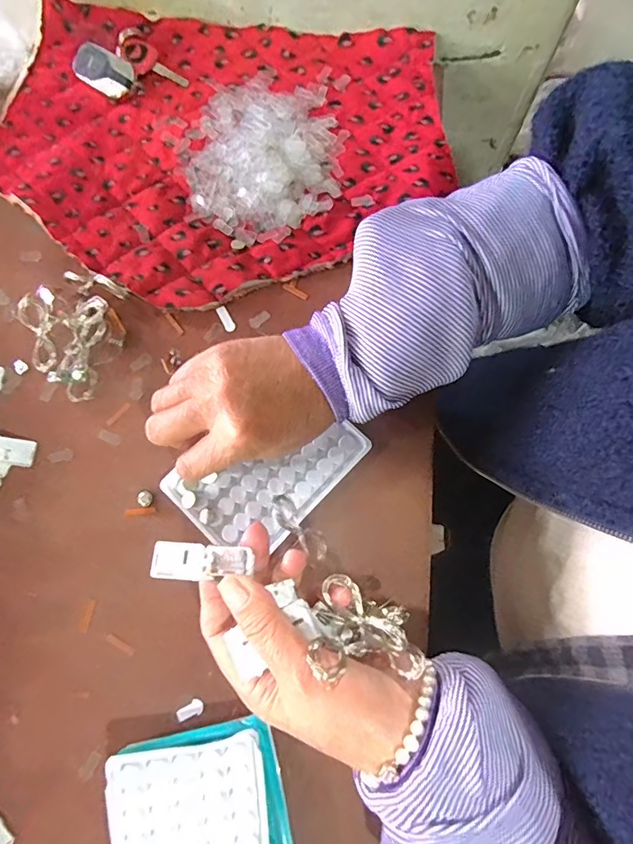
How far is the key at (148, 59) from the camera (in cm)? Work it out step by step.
Edge pixels: (130, 35), (186, 88)
Physical span ≈ 7.0 cm
Span in pixels = √((186 - 130)² + (88 - 35)²) = 77 px
Focal length ≈ 470 px
Distance from the camera = focal length × physical span / span in pixels = 470 × 7.0 / 77 = 42.7 cm
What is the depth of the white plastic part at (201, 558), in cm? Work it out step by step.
Edge pixels: (151, 559), (253, 566)
Physical span ≈ 5.8 cm
Span in pixels = √((253 - 151)² + (566 - 559)²) = 102 px
Distance from the camera = focal length × physical span / span in pixels = 470 × 5.8 / 102 = 26.7 cm
